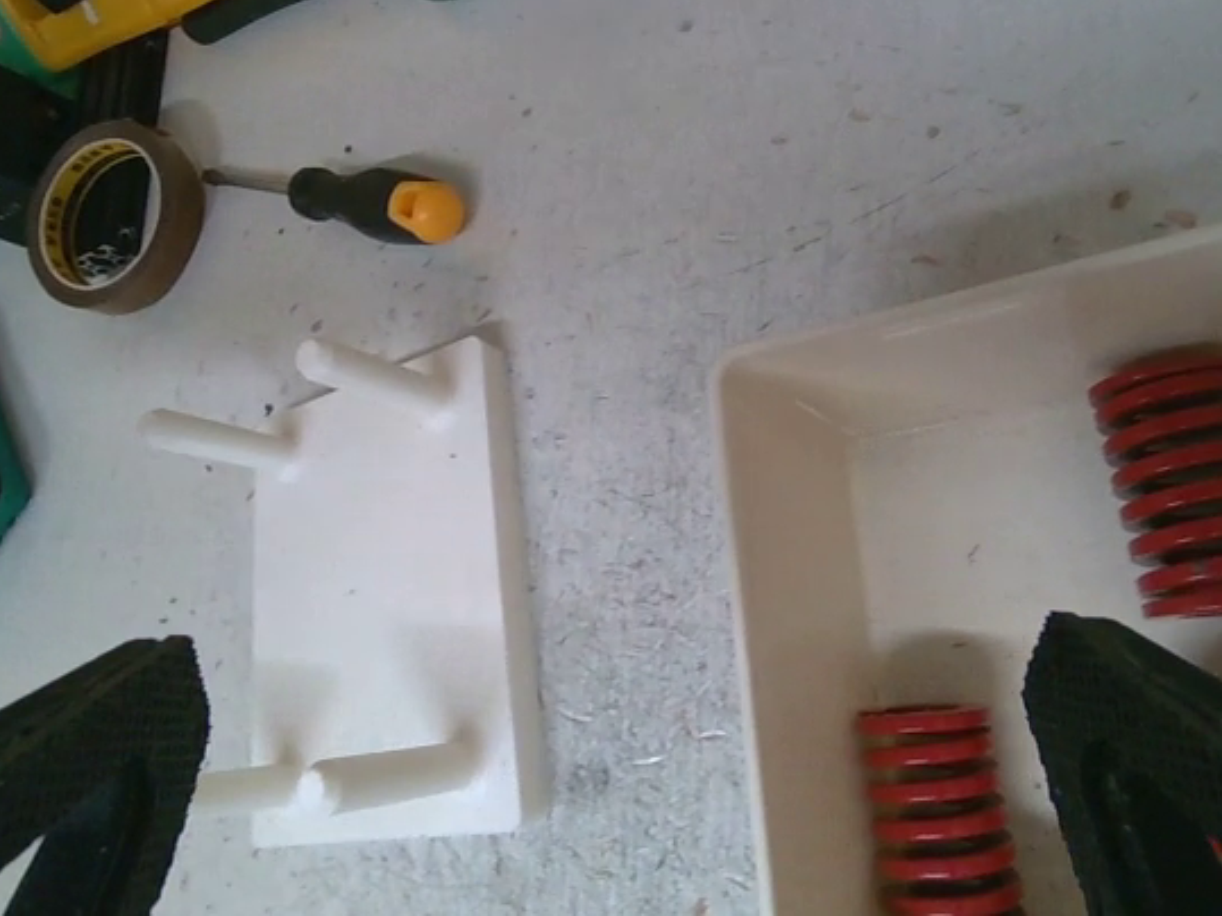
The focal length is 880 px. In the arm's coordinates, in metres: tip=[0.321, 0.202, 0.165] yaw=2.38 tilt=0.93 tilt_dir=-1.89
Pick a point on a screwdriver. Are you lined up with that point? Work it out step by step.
Screwdriver: at (397, 207)
Spot straight below the gripper: (908, 675)
Offset right in the picture: about -0.157 m
Offset up in the picture: about 0.164 m
Picture right, in the arm's axes = (cos(yaw), sin(yaw)) = (cos(2.38), sin(2.38)) = (-0.724, 0.690)
Picture up, in the arm's axes = (-sin(yaw), cos(yaw)) = (-0.690, -0.724)
Move = offset right * picture right + offset up * picture up = -0.157 * (-0.724, 0.690) + 0.164 * (-0.690, -0.724) = (0.001, -0.227) m
Goal = tip + move = (0.321, 0.202) + (0.001, -0.227) = (0.322, -0.025) m
Distance to move = sqrt(0.001^2 + (-0.227)^2) = 0.227 m
Lined up (within 0.02 m)? 0.227 >= 0.02, so no
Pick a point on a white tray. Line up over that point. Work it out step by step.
White tray: at (921, 502)
Spot straight below the gripper: (908, 675)
Offset right in the picture: about 0.008 m
Offset up in the picture: about 0.042 m
Picture right, in the arm's axes = (cos(yaw), sin(yaw)) = (cos(2.38), sin(2.38)) = (-0.724, 0.690)
Picture up, in the arm's axes = (-sin(yaw), cos(yaw)) = (-0.690, -0.724)
Move = offset right * picture right + offset up * picture up = 0.008 * (-0.724, 0.690) + 0.042 * (-0.690, -0.724) = (-0.035, -0.025) m
Goal = tip + move = (0.321, 0.202) + (-0.035, -0.025) = (0.286, 0.177) m
Distance to move = sqrt((-0.035)^2 + (-0.025)^2) = 0.043 m
Lined up before the move (within 0.02 m)? 0.043 >= 0.02, so no
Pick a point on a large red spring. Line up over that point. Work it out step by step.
Large red spring: at (1189, 450)
Spot straight below the gripper: (908, 675)
Offset right in the picture: about 0.067 m
Offset up in the picture: about 0.042 m
Picture right, in the arm's axes = (cos(yaw), sin(yaw)) = (cos(2.38), sin(2.38)) = (-0.724, 0.690)
Picture up, in the arm's axes = (-sin(yaw), cos(yaw)) = (-0.690, -0.724)
Move = offset right * picture right + offset up * picture up = 0.067 * (-0.724, 0.690) + 0.042 * (-0.690, -0.724) = (-0.077, 0.016) m
Goal = tip + move = (0.321, 0.202) + (-0.077, 0.016) = (0.244, 0.218) m
Distance to move = sqrt((-0.077)^2 + 0.016^2) = 0.079 m
Lined up before the move (within 0.02 m)? 0.079 >= 0.02, so no
